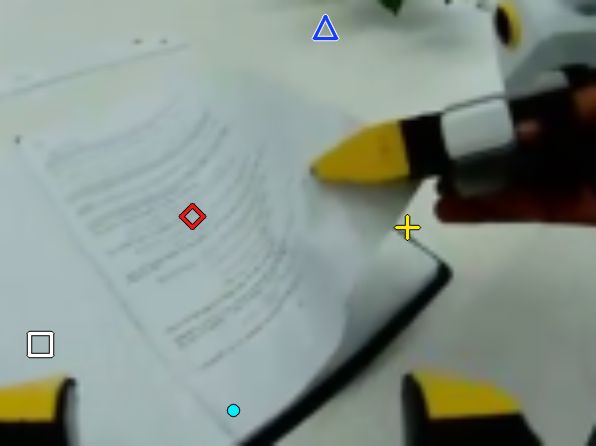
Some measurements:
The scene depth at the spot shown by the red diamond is 31 cm.
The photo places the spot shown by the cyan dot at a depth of 21 cm.
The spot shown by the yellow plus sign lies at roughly 35 cm from the camera.
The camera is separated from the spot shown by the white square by 22 cm.
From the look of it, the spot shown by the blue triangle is 67 cm from the camera.
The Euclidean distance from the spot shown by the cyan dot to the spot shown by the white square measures 11 cm.
